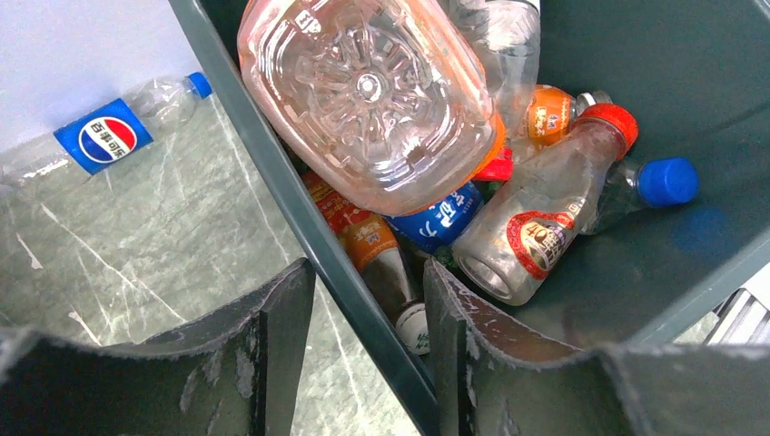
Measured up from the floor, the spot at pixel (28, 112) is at 7.8 cm.
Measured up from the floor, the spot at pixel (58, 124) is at 4.6 cm.
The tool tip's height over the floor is 32.7 cm.
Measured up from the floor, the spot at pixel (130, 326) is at 0.0 cm.
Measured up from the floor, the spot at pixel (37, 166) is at 2.6 cm.
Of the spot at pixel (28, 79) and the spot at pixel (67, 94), the spot at pixel (28, 79) is higher.
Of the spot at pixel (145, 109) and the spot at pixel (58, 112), the spot at pixel (145, 109) is lower.
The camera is 47.4 cm above the floor.
